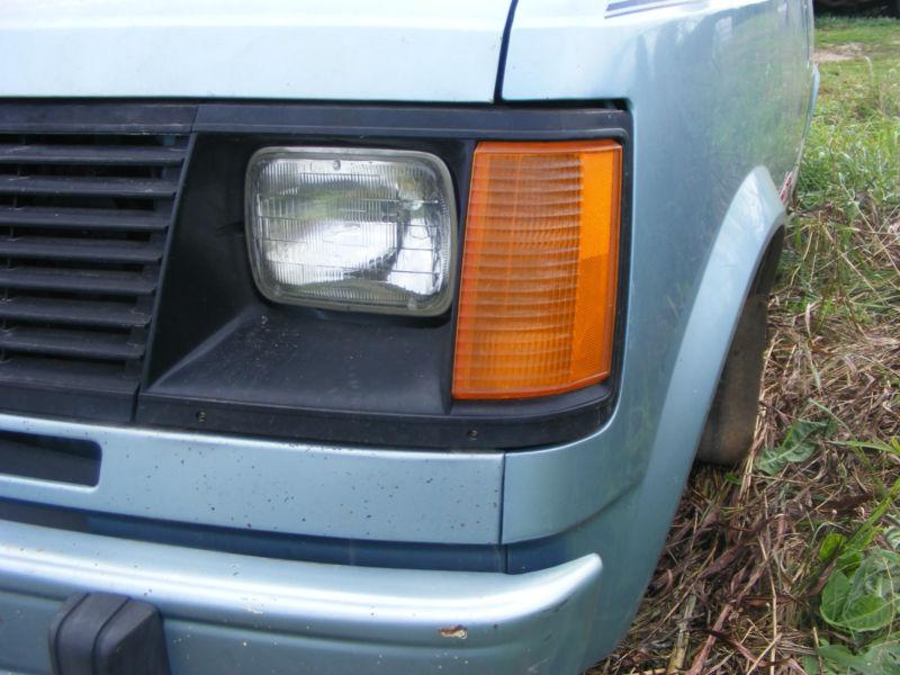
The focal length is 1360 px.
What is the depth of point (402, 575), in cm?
126.2
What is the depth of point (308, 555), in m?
1.286
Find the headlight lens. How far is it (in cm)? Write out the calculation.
Position in the image: (352, 228)
Opposite edges: (246, 206), (453, 249)
Size in pixels = √((453 - 246)² + (249 - 206)²) = 211 px
True size ≈ 19.8 cm
Depth = focal length × true size / size in pixels = 1360 × 19.8 / 211 = 127.6 cm
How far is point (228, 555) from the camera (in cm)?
128.7
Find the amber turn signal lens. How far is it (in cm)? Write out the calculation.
Position in the image: (539, 269)
Opposite edges: (519, 397), (557, 143)
Size in pixels = √((557 - 519)² + (397 - 143)²) = 257 px
True size ≈ 23.2 cm
Depth = focal length × true size / size in pixels = 1360 × 23.2 / 257 = 122.8 cm
